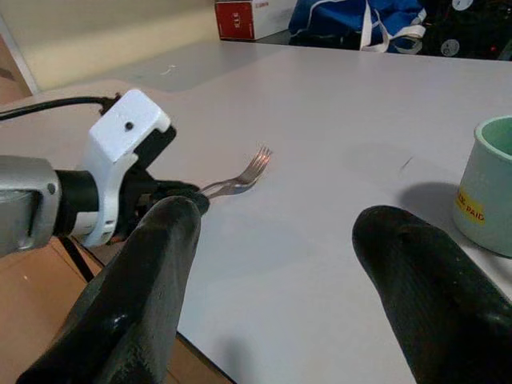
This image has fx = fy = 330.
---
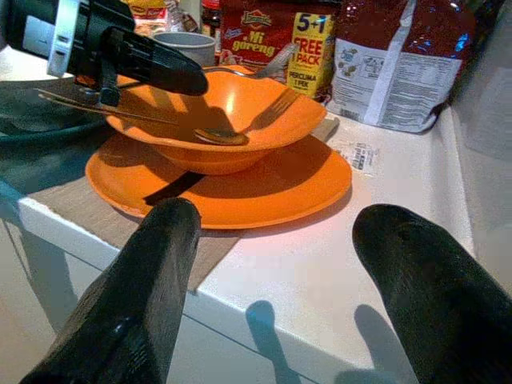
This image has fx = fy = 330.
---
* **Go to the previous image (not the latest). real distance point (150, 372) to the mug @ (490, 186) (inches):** 9.3
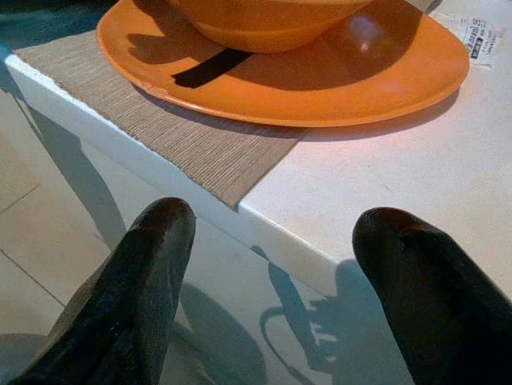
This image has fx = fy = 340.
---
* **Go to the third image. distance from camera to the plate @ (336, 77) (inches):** 8.2
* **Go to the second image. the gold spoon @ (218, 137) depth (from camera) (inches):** 13.4
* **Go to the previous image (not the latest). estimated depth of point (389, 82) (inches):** 16.1
